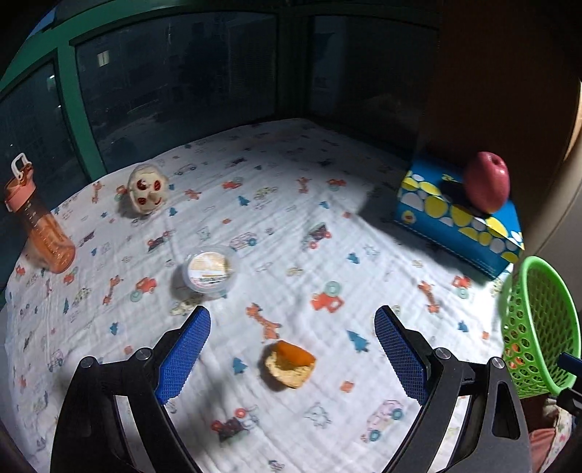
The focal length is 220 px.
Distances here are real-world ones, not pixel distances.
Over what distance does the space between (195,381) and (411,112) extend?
27.43 inches

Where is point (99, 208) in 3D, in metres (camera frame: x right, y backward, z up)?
(-0.426, -0.360, 0.088)

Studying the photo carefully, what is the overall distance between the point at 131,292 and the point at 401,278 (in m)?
0.371

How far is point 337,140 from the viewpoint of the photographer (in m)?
0.563

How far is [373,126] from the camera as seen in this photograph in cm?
56.2

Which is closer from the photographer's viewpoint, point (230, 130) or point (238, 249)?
point (238, 249)

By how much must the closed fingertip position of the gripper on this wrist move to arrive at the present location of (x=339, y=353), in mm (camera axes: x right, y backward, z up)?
(52, -83, -77)

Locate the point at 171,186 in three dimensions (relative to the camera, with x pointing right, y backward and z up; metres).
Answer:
(-0.251, -0.415, 0.128)

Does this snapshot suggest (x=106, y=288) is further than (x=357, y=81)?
No

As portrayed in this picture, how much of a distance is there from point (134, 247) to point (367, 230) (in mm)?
378

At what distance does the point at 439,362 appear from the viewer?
0.062m

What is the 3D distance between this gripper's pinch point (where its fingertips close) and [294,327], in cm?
11.6

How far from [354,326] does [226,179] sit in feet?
1.158

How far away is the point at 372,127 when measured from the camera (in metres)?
0.564

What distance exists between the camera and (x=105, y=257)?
289mm

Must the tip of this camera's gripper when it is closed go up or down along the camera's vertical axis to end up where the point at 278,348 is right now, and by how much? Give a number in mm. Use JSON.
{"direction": "down", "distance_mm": 62}

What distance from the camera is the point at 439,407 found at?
42mm

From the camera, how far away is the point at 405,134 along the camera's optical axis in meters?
0.499

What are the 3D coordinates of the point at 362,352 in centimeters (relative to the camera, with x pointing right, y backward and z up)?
(7.7, -21.2, -11.3)

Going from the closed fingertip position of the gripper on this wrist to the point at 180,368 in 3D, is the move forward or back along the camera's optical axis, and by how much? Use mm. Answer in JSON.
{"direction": "back", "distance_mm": 54}

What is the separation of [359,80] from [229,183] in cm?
48.9

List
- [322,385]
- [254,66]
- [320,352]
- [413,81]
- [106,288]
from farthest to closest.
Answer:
[254,66], [413,81], [106,288], [320,352], [322,385]

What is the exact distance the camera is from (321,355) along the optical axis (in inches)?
8.36

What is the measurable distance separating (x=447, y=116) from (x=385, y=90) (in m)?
0.253

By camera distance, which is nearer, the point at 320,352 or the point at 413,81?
the point at 320,352

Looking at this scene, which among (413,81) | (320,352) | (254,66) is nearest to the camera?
(320,352)

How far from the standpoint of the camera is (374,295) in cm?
25.8
